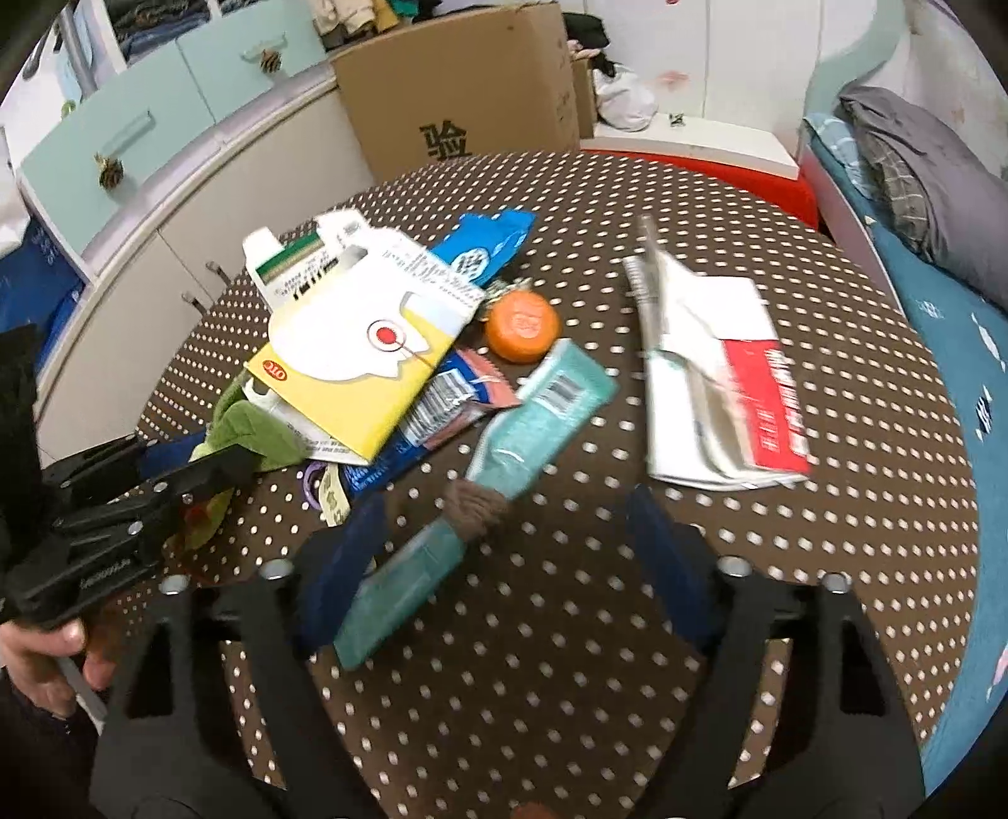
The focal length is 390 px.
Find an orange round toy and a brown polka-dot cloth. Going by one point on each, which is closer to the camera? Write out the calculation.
Orange round toy: at (523, 326), depth ≈ 15.9 cm
Brown polka-dot cloth: at (630, 662), depth ≈ 9.9 cm
Depths: 9.9 < 15.9
Closer to the camera: brown polka-dot cloth
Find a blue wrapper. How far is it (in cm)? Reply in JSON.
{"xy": [486, 249], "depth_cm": 17.7}
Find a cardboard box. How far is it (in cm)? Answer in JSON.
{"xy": [460, 82], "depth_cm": 56.4}
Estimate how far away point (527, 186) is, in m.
0.251
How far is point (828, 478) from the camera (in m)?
0.113
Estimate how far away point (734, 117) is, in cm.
92.4
